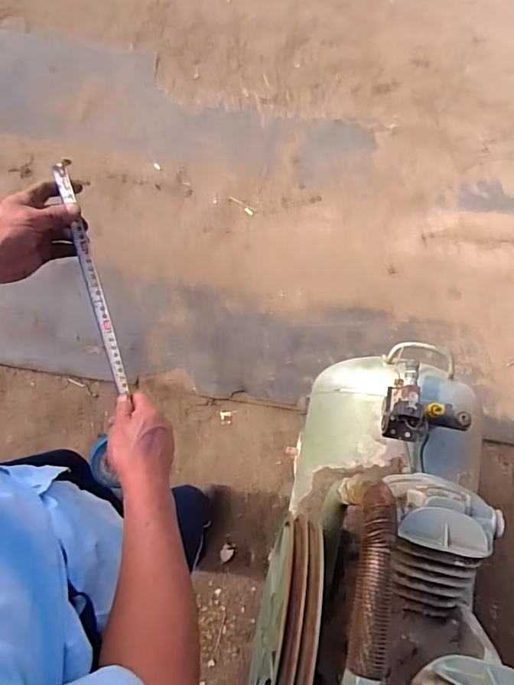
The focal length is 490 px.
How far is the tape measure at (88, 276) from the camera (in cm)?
60.0
